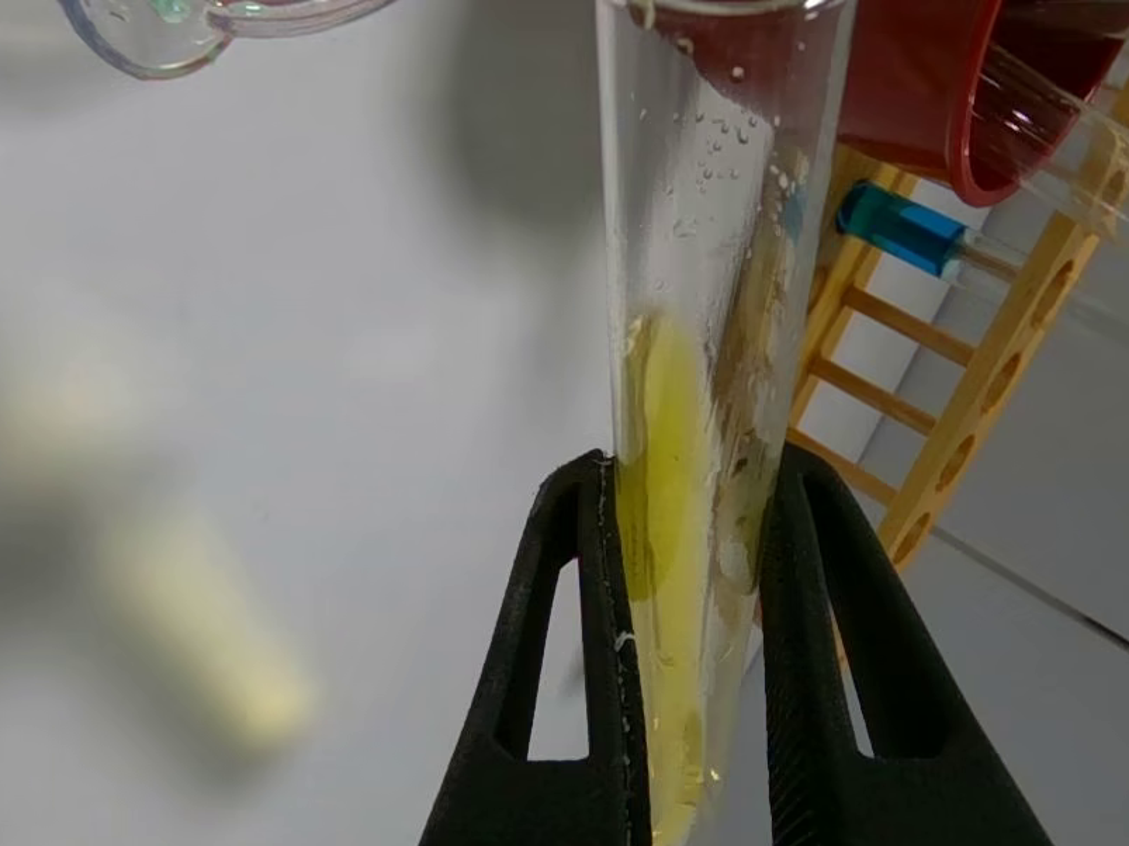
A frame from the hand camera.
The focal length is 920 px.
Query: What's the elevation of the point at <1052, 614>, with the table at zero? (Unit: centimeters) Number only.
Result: 13.5
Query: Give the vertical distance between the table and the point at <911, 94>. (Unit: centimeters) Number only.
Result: 8.1
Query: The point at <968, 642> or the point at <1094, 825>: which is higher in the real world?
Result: point at <1094, 825>
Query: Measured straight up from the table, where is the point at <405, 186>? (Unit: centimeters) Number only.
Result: 0.0
